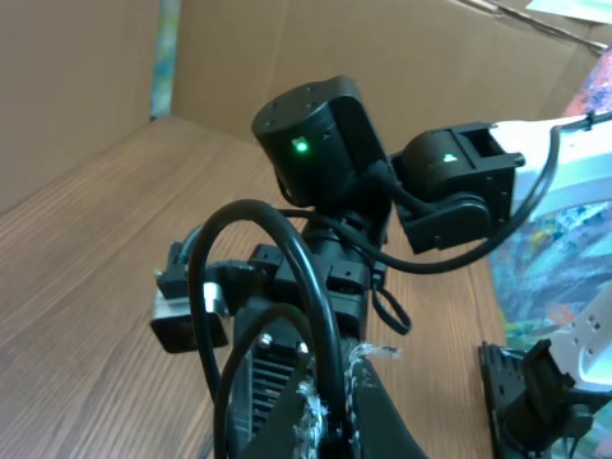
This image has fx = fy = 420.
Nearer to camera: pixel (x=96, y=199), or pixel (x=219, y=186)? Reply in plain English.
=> Comparing pixel (x=96, y=199) and pixel (x=219, y=186), the smaller distance from the camera belongs to pixel (x=96, y=199).
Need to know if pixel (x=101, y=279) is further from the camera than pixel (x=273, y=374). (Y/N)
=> Y.
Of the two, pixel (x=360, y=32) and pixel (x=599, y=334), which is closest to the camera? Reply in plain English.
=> Comparing how far pixel (x=360, y=32) and pixel (x=599, y=334) are from the camera, the nearer is pixel (x=599, y=334).
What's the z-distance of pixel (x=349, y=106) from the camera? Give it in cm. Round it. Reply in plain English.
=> The distance from the camera to pixel (x=349, y=106) is 25 centimeters.
